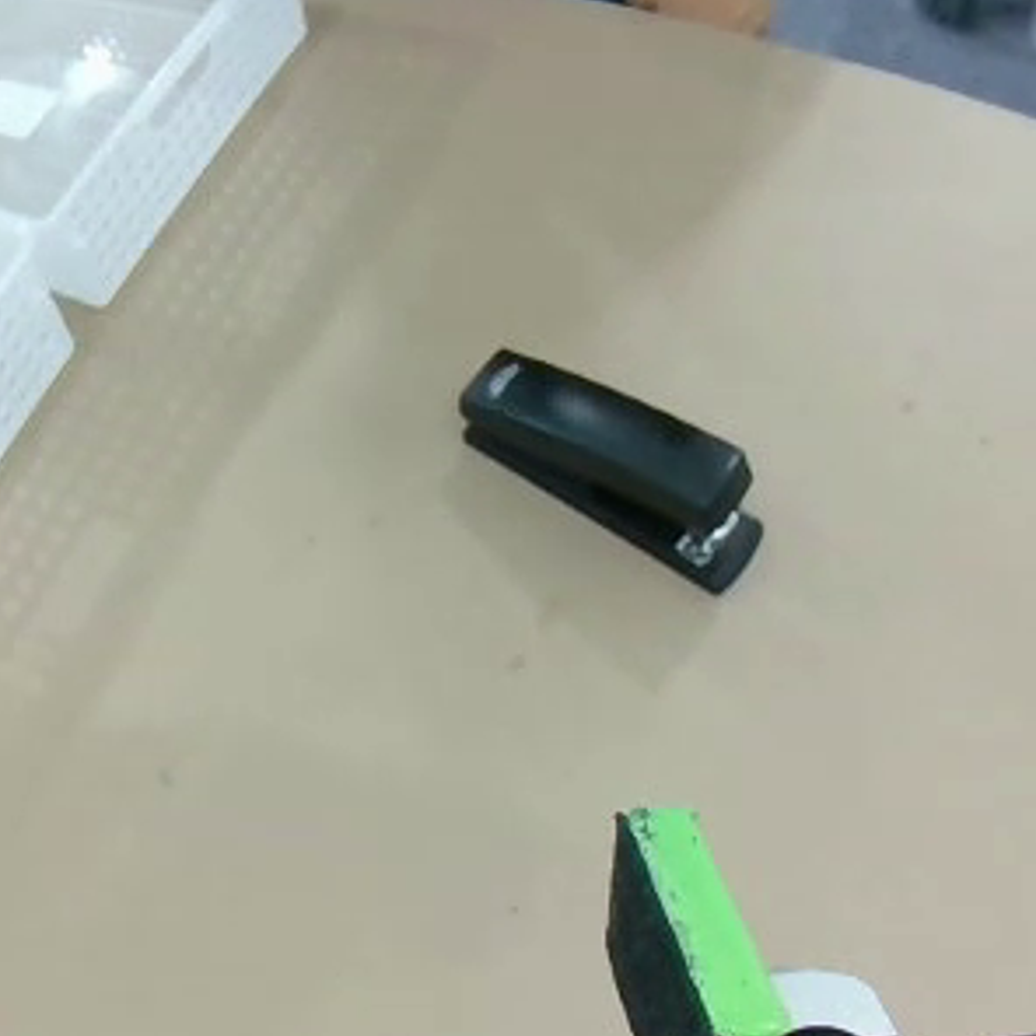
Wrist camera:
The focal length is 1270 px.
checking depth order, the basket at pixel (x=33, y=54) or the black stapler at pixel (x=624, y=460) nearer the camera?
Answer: black stapler
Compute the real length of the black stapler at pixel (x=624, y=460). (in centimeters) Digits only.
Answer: 11.8
